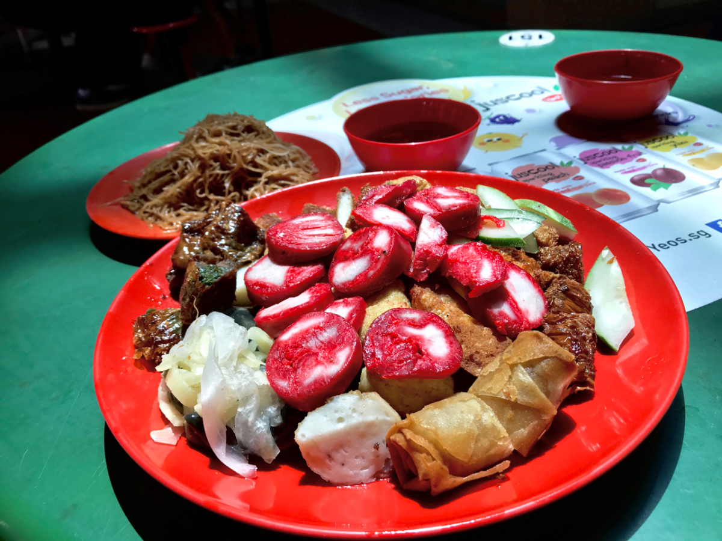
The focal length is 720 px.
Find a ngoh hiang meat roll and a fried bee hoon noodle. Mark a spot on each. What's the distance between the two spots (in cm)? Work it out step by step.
Ngoh hiang meat roll: at (484, 418), depth ~ 30.0 cm
Fried bee hoon noodle: at (216, 171), depth ~ 55.2 cm
Offset in the image plane ~ 21.2 cm
Depth offset = 55.2 - 30.0 = 25.2 cm
Total distance = sqrt(offset in the image plane**2 + depth offset**2) = sqrt(21.2**2 + 25.2**2) = 32.9 cm
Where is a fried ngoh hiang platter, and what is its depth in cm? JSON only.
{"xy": [372, 335], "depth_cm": 32.6}
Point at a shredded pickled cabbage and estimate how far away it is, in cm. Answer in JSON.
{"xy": [226, 388], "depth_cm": 31.7}
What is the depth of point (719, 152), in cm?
51.3
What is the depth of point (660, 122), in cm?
56.6
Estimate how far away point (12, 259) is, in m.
0.48
